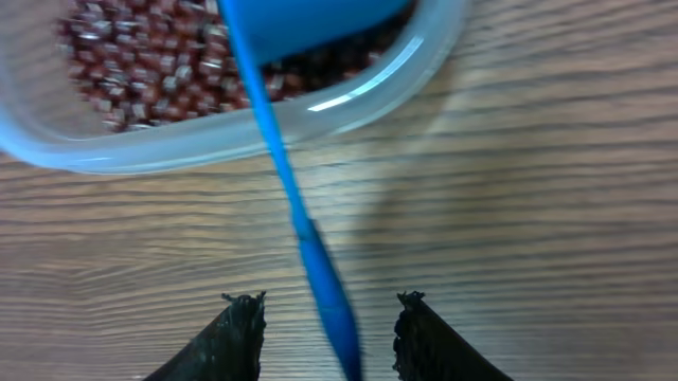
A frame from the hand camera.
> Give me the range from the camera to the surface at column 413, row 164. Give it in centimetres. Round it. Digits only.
15
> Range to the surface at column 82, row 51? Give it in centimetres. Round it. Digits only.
13
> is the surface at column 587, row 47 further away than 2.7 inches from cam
yes
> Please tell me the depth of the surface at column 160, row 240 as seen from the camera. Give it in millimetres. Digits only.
187
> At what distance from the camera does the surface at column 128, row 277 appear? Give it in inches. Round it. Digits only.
8
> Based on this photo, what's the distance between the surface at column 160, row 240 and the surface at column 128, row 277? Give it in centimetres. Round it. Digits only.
3
